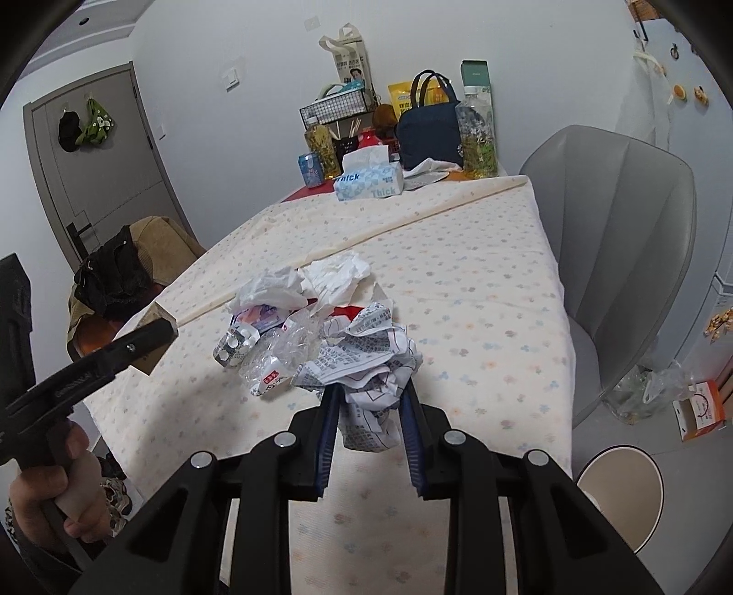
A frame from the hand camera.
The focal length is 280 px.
Q1. The point at x=134, y=358 and the navy lunch bag at x=429, y=131: which is further from the camera?
A1. Between the navy lunch bag at x=429, y=131 and the point at x=134, y=358, the one that lies farther from the camera is the navy lunch bag at x=429, y=131.

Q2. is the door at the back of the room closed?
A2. yes, it looks closed

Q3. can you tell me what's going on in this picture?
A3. a black gripper is holding a crumpled piece of printed paper over a table with a patterned cloth, with more crumpled trash on it, a gray chair beside it and an open bin on the floor.

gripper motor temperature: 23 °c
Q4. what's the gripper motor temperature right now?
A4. the gripper motor is at 23 °c.

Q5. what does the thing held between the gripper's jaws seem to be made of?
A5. it seems to be made of crumpled printed paper.

Q6. Is the distance from the camera to the point at x=561, y=151 greater than the distance to the point at x=334, y=317?
A6. Yes

